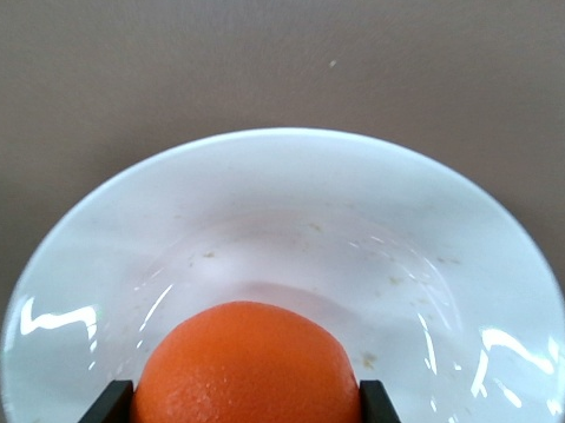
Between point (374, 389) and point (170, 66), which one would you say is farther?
point (170, 66)

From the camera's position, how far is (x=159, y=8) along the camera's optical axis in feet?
0.556

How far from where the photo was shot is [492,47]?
0.176m

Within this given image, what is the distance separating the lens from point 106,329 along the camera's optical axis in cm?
19.1

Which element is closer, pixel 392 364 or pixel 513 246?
pixel 513 246

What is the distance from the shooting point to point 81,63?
175 millimetres

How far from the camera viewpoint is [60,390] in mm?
191

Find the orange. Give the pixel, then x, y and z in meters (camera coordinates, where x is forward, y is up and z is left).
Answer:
(243, 398), at (0.127, -0.053, 0.011)

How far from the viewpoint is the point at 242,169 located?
164mm

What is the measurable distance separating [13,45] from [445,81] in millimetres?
166

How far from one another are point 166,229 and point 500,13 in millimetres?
150

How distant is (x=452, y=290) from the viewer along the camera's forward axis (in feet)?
0.615

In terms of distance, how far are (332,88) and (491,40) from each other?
62mm

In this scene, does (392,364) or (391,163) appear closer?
(391,163)

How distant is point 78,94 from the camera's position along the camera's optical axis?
7.03 inches

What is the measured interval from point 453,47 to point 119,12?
4.96 inches

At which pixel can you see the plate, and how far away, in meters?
(106, 242), 0.173 meters

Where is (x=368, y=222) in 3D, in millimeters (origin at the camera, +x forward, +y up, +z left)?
(182, -4, -34)

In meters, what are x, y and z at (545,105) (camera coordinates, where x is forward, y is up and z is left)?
(0.183, 0.042, -0.104)
